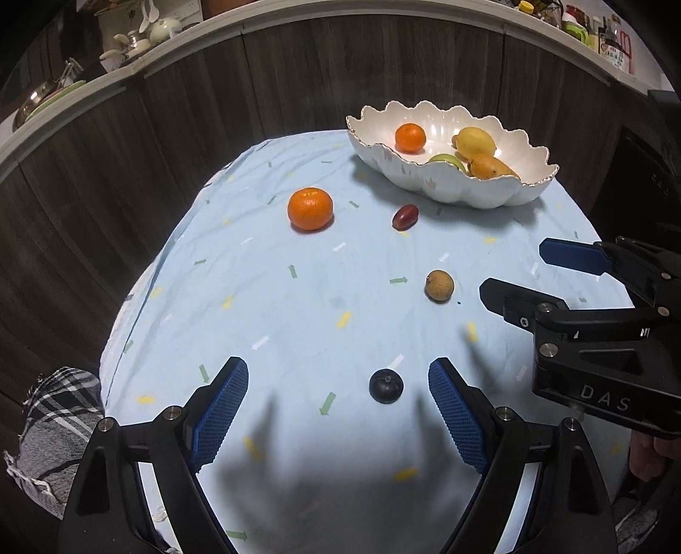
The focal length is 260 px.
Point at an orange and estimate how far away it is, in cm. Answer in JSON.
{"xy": [310, 206], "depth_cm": 23.5}
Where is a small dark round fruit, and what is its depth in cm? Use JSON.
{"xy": [386, 385], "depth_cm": 14.4}
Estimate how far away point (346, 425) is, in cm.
14.2
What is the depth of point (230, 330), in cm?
19.0
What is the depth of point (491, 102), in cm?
41.4
